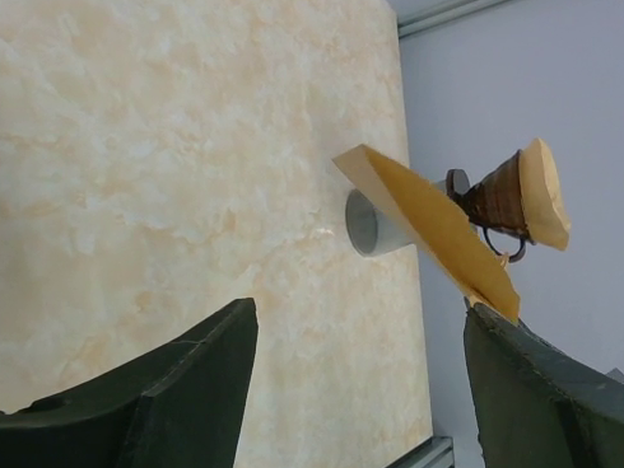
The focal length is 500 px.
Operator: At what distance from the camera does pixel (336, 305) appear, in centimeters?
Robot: approx. 56.3 centimeters
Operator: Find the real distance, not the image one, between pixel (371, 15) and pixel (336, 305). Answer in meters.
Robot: approx. 0.467 meters
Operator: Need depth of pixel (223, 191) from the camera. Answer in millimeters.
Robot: approx. 436 millimeters
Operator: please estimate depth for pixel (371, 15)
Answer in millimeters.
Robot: approx. 766 millimeters
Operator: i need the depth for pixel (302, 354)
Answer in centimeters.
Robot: approx. 49.6 centimeters
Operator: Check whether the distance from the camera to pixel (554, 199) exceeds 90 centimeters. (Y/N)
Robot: N
